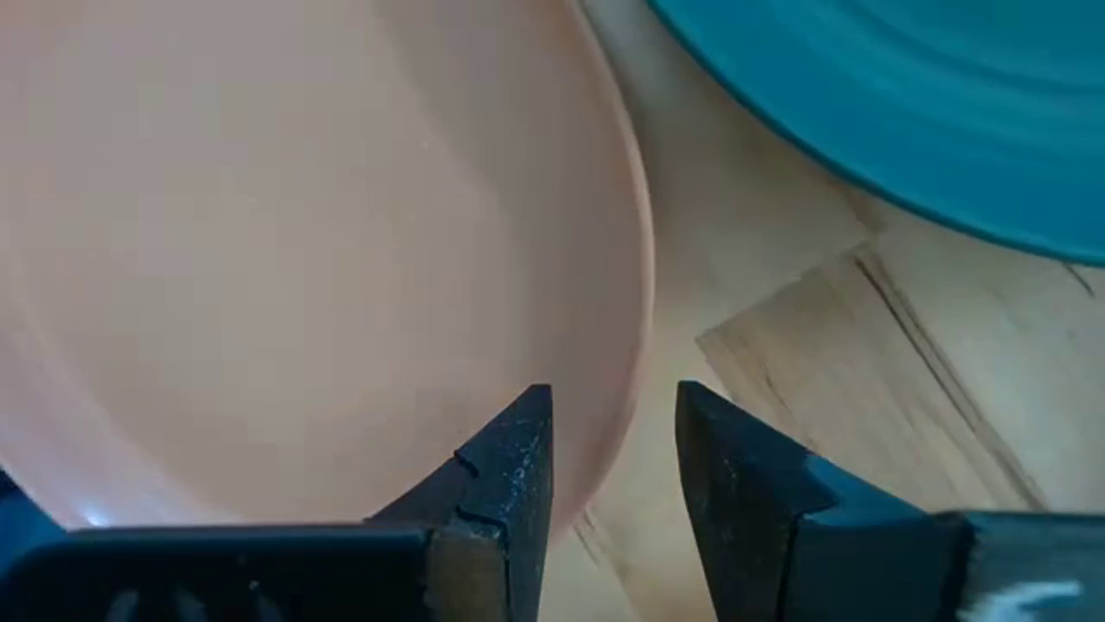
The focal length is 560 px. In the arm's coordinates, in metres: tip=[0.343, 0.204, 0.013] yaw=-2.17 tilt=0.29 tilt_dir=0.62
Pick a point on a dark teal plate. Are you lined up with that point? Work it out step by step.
Dark teal plate: pixel (938, 94)
Where the gripper would land: (628, 380)
Offset right in the image ≈ 0.047 m
Offset up in the image ≈ 0.057 m
Image right, in the arm's axes = (cos(yaw), sin(yaw)) = (cos(-2.17), sin(-2.17)) = (-0.564, -0.826)
Image up, in the arm's axes = (-sin(yaw), cos(yaw)) = (0.826, -0.564)
Move = offset right × image right + offset up × image up = 0.047 × (-0.564, -0.826) + 0.057 × (0.826, -0.564) = (0.021, -0.071) m
New position = tip + move = (0.343, 0.204) + (0.021, -0.071) = (0.364, 0.133) m
Distance to move = √(0.021² + (-0.071)²) = 0.074 m
Lined up (within 0.02 m)? 0.074 ≥ 0.02, so no
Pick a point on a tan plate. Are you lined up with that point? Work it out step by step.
Tan plate: pixel (328, 239)
Where the gripper would land: (628, 380)
Offset right in the image ≈ -0.073 m
Offset up in the image ≈ 0.027 m
Image right, in the arm's axes = (cos(yaw), sin(yaw)) = (cos(-2.17), sin(-2.17)) = (-0.564, -0.826)
Image up, in the arm's axes = (-sin(yaw), cos(yaw)) = (0.826, -0.564)
Move = offset right × image right + offset up × image up = -0.073 × (-0.564, -0.826) + 0.027 × (0.826, -0.564) = (0.063, 0.045) m
New position = tip + move = (0.343, 0.204) + (0.063, 0.045) = (0.406, 0.249) m
Distance to move = √(0.063² + 0.045²) = 0.077 m
Lined up (within 0.02 m)? 0.077 ≥ 0.02, so no
